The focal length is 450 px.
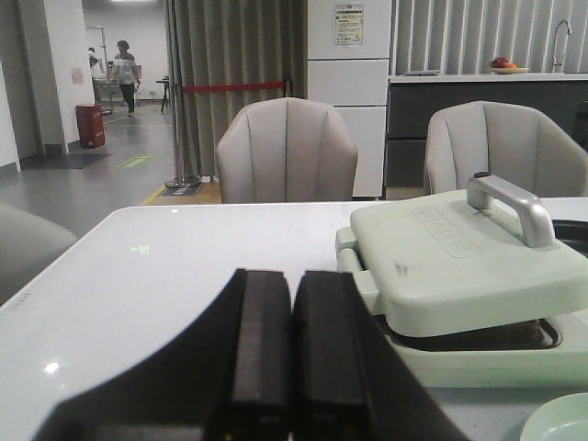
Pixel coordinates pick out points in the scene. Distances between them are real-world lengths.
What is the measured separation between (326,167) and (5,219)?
3.459ft

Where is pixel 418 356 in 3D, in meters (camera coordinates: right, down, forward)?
(0.096, 0.121, 0.350)

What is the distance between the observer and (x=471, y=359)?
1.150 feet

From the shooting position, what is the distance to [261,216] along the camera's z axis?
0.86 m

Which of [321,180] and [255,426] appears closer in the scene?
[255,426]

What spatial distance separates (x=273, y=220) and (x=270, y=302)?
0.74 m

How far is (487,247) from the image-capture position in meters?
0.40

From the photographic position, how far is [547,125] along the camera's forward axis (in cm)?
134.8

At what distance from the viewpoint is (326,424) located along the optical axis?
0.222ft

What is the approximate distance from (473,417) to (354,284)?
324 millimetres

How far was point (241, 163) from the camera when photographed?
1.58 metres

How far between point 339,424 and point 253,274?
50 mm

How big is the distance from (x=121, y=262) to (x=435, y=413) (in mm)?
666

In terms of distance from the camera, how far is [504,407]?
14.66 inches

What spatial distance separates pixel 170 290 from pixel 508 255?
40.1 centimetres

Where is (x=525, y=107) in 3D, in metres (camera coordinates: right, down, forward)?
(0.711, -0.284, 1.397)

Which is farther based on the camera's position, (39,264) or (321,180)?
(321,180)

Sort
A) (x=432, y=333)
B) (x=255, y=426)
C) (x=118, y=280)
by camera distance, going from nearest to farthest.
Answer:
1. (x=255, y=426)
2. (x=432, y=333)
3. (x=118, y=280)

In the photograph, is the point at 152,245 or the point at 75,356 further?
the point at 152,245

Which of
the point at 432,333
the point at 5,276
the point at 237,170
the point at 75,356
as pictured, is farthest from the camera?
the point at 237,170

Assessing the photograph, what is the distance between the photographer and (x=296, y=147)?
5.382 feet

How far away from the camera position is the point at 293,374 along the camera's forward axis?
0.08m

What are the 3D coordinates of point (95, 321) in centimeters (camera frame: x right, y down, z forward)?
(-22.7, 13.7, 51.5)
